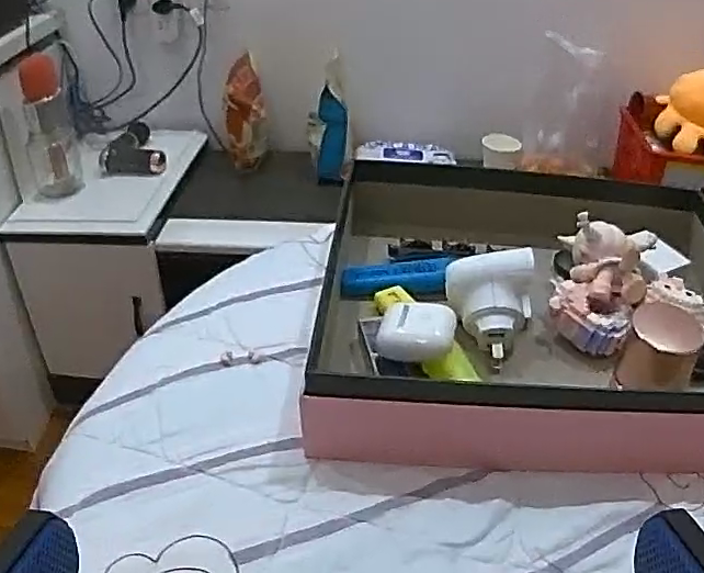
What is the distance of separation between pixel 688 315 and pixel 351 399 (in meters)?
0.204

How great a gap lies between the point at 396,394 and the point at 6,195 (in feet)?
3.422

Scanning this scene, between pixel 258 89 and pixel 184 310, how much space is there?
35.08 inches

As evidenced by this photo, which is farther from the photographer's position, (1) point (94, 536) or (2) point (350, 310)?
(2) point (350, 310)

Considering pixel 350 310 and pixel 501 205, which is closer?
pixel 350 310

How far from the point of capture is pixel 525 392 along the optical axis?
0.314m

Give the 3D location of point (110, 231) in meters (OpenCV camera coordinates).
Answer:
(-0.400, -0.095, 1.072)

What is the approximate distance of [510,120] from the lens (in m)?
1.297

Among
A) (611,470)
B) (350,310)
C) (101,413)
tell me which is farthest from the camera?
(350,310)

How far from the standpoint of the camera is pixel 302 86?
1303mm

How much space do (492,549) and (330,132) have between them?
3.211ft

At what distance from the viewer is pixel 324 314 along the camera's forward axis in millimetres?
362

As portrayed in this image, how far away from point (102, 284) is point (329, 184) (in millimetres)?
452

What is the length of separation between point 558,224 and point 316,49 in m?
0.881

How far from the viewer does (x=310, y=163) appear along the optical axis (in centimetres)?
132.1

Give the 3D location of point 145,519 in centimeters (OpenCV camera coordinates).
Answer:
(-10.3, 11.5, 31.2)

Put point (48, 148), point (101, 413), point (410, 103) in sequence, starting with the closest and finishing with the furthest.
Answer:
point (101, 413) → point (48, 148) → point (410, 103)

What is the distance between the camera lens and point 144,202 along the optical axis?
113.3 centimetres

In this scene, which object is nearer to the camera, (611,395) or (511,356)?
(611,395)

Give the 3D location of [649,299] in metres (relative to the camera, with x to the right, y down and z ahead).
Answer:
(0.187, 0.006, 0.396)

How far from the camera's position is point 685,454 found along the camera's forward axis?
32.8 cm

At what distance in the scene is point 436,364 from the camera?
383 millimetres

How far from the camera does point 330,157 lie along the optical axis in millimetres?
1222
